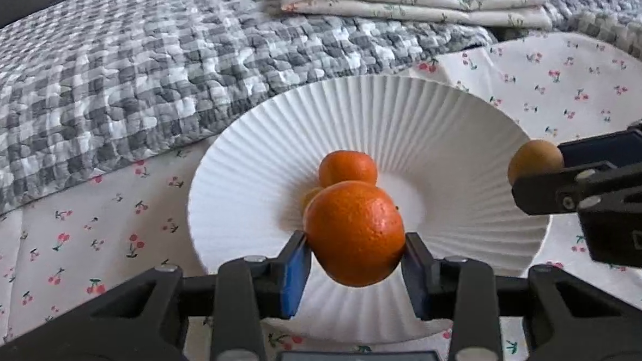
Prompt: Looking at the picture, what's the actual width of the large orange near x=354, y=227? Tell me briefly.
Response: The large orange near x=354, y=227 measures 3.1 centimetres across.

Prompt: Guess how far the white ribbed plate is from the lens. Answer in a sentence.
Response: The white ribbed plate has a depth from the camera of 27.6 centimetres.

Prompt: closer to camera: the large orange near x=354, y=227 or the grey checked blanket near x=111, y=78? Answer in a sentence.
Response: Looking at the large orange near x=354, y=227 and the grey checked blanket near x=111, y=78, what sits nearer the lens is the large orange.

